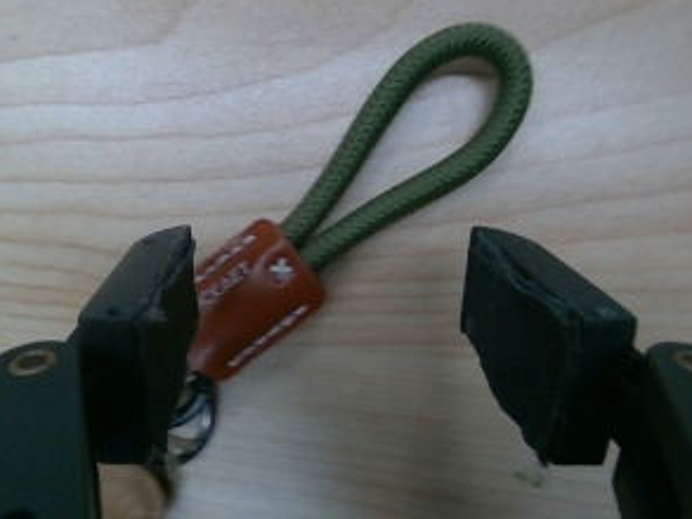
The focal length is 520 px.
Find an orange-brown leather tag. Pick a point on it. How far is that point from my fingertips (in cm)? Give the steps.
Where the fingertips would meet: pixel (329, 265), depth ≈ 11.2 cm
Orange-brown leather tag: pixel (260, 291), depth ≈ 11.2 cm
Ahead = object depth - fingertip depth = 11.2 - 11.2 = 0.0 cm
Right of the fingertips ≈ -1.5 cm
Down from the fingertips ≈ 0.6 cm
Distance = √(ahead² + right² + down²) = √(0.0² + (-1.5)² + 0.6²) = 1.6 cm
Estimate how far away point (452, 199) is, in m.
0.12
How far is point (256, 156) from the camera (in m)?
0.12
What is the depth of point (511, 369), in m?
0.08
